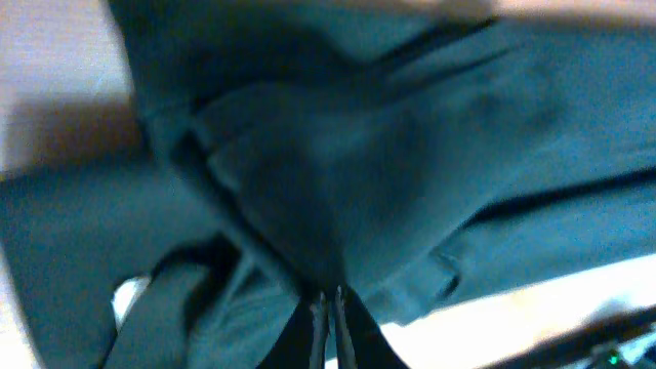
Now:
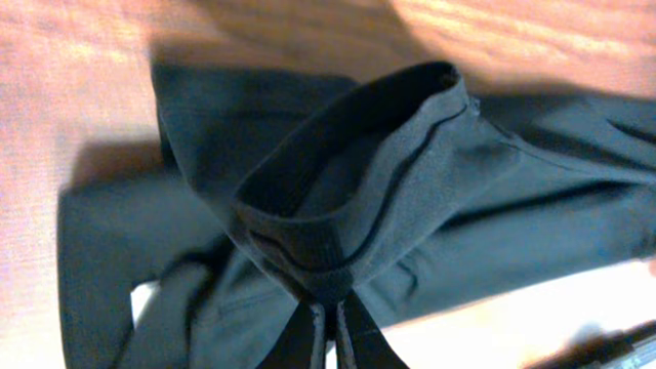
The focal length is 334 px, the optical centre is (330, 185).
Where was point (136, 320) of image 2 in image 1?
[121, 319]
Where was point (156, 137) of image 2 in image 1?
[126, 100]
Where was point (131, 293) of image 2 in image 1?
[114, 293]
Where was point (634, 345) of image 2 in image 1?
[652, 324]
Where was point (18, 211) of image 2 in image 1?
out of view
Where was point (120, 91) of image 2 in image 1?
[63, 23]
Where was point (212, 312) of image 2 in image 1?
[215, 317]
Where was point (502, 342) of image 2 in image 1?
[523, 322]
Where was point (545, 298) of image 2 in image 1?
[578, 282]
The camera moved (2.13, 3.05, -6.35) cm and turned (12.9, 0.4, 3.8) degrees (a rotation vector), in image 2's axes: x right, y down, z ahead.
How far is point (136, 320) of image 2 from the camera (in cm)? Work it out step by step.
Same point in image 1: (121, 319)
Lens distortion: small
Corrected for the turn = (121, 319) rotated by (-12.9, -0.4, -3.8) degrees = (102, 434)
Shift in y = 434 − 320 = 114 px
Pixels from centre = 434 − 185 = 249 px
Depth = (focal length × move down − pixels from centre × move ahead) / shift = (334 × 3.05 − 249 × (-6.35)) / 114 = (1018.7 − (-1581.15)) / 114 = 2599.85 / 114 = 22.8 cm
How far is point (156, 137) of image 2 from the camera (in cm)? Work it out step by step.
Same point in image 1: (126, 100)
Lens distortion: small
Corrected for the turn = (126, 100) rotated by (-12.9, -0.4, -3.8) degrees = (126, 190)
Shift in y = 190 − 137 = 53 px
Pixels from centre = 190 − 185 = 5 px
Depth = (focal length × move down − pixels from centre × move ahead) / shift = (334 × 3.05 − 5 × (-6.35)) / 53 = (1018.7 − (-31.75)) / 53 = 1050.45 / 53 = 19.8 cm
